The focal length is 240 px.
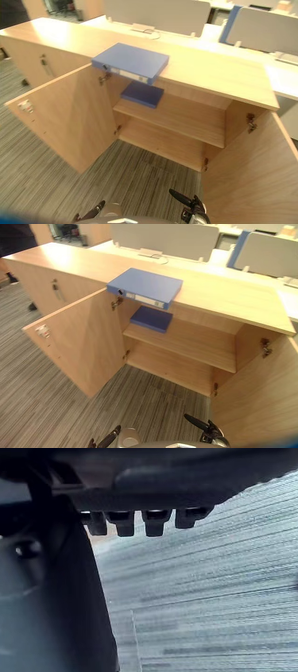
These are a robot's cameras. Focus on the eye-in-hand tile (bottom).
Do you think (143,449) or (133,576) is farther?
(133,576)

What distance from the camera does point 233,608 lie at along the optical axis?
1.906ft

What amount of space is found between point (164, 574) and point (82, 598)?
0.600 metres

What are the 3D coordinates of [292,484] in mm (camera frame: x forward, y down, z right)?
(568, -166, 315)

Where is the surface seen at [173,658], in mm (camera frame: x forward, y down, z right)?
(620, 258, 65)

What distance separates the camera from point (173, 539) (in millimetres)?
658

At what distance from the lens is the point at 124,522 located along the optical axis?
0.107m

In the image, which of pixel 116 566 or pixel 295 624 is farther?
pixel 116 566

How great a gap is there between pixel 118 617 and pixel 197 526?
340 millimetres

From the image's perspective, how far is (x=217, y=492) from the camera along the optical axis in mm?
63

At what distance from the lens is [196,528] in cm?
63.7

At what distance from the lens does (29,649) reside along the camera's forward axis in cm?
5.2

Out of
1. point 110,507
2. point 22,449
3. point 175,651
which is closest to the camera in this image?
point 22,449

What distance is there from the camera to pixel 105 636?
71 mm

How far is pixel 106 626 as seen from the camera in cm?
7.4

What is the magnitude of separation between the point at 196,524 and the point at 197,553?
0.245 feet

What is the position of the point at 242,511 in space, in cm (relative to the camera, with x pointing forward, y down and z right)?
(60.0, -11.3, 22.2)

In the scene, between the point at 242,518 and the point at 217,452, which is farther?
the point at 242,518

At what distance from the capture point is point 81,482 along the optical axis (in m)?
0.057

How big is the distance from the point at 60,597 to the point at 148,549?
63.1 cm

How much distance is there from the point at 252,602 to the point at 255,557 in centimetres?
10.3

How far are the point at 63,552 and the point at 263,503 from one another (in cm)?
61.5

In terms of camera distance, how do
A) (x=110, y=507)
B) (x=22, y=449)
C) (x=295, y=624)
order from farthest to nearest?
(x=295, y=624)
(x=110, y=507)
(x=22, y=449)
